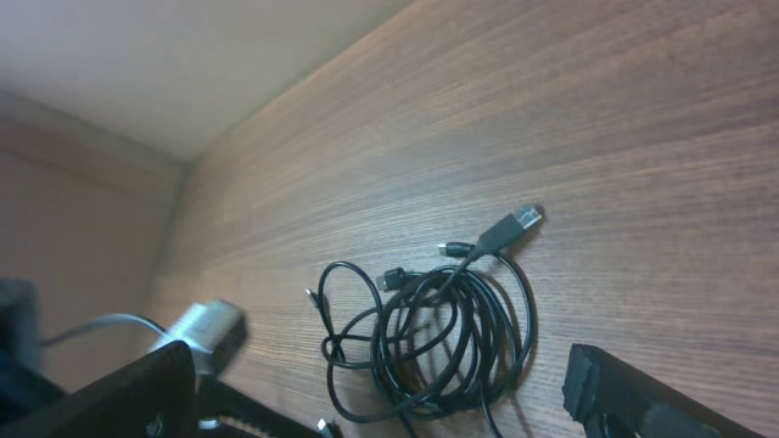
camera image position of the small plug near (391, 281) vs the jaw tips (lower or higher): higher
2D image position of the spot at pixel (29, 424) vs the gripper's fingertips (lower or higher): lower
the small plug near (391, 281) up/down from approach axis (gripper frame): down by 10 centimeters
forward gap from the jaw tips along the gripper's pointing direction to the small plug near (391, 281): 19 centimeters
